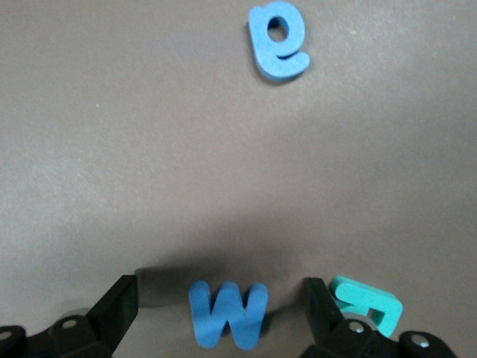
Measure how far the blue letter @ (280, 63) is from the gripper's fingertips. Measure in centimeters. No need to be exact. 12cm
